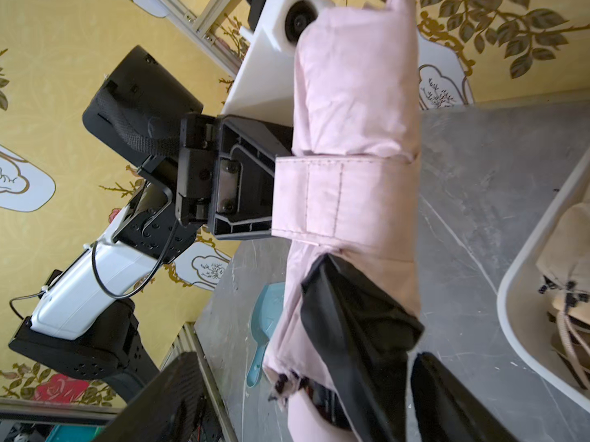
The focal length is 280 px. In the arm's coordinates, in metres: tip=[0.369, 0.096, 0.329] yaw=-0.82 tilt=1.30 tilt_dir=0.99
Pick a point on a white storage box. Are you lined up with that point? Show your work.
White storage box: at (524, 306)
Spot straight below the gripper: (301, 367)
Offset right in the picture ≈ 0.065 m
Offset up in the picture ≈ 0.077 m
Picture right, in the arm's axes = (cos(yaw), sin(yaw)) = (cos(-0.82), sin(-0.82)) = (0.682, -0.731)
Picture up, in the arm's axes = (-sin(yaw), cos(yaw)) = (0.731, 0.682)
Move = offset right * picture right + offset up * picture up = 0.065 * (0.682, -0.731) + 0.077 * (0.731, 0.682) = (0.101, 0.005) m
Goal = tip + move = (0.369, 0.096) + (0.101, 0.005) = (0.470, 0.101) m
Distance to move = sqrt(0.101^2 + 0.005^2) = 0.101 m
Lined up (within 0.02 m)? 0.101 >= 0.02, so no
